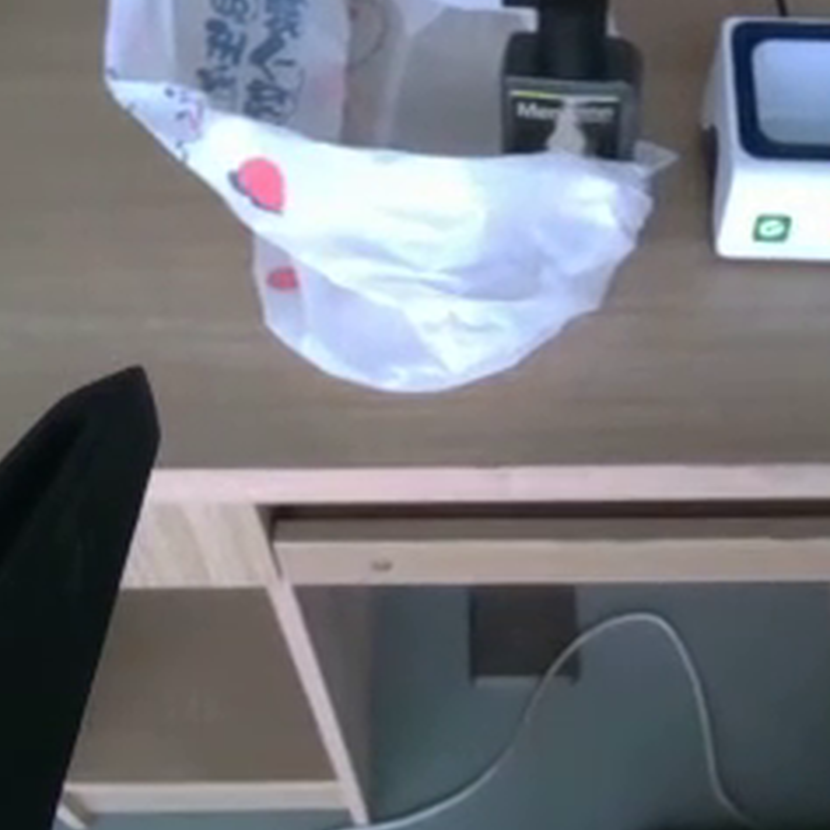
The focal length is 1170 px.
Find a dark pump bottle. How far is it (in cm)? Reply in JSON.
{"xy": [572, 75], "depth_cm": 51.4}
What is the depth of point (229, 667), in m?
1.118
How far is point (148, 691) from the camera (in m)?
1.103
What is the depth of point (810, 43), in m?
0.590
